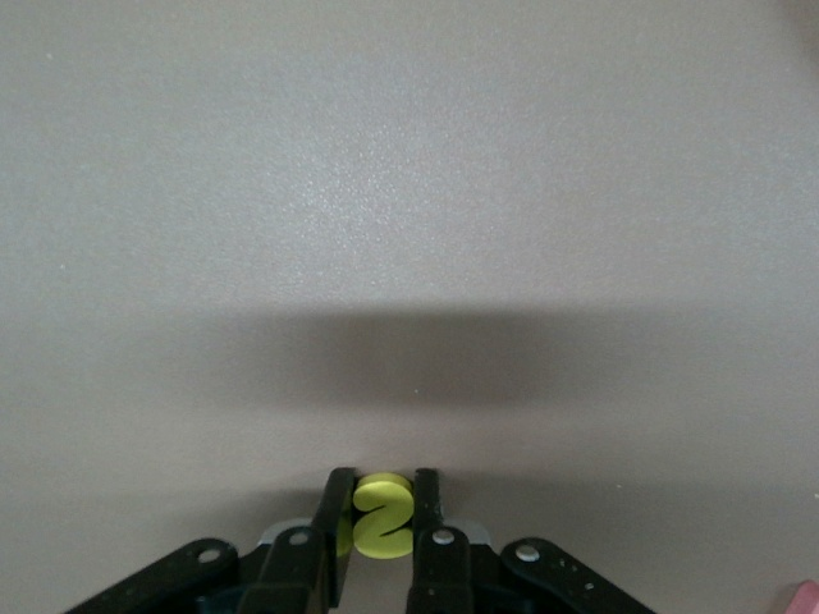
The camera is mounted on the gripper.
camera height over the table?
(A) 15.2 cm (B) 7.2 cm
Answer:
A
